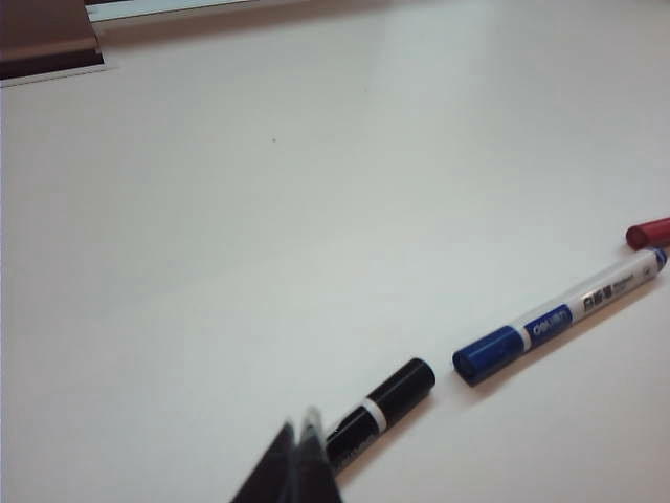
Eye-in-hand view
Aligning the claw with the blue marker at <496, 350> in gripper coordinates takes 0.078 metres right and 0.065 metres down.
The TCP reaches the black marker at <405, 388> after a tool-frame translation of 0.035 metres right, 0.071 metres down and 0.087 metres forward.
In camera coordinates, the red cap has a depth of 0.278 metres.
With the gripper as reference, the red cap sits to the right.
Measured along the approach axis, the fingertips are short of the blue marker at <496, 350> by 0.104 metres.
